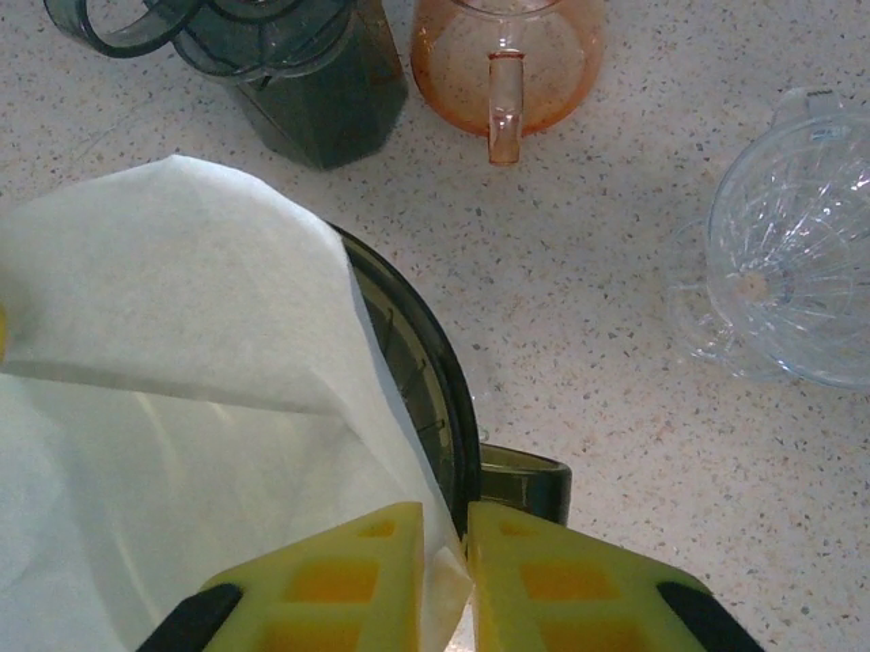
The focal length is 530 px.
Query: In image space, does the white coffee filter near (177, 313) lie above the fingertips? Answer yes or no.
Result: yes
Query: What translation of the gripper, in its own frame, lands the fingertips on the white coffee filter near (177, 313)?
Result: left by 5.7 centimetres, then up by 2.6 centimetres, then forward by 3.4 centimetres
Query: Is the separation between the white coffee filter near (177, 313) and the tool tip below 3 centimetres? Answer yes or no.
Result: no
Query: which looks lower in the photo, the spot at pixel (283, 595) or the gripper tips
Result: the spot at pixel (283, 595)
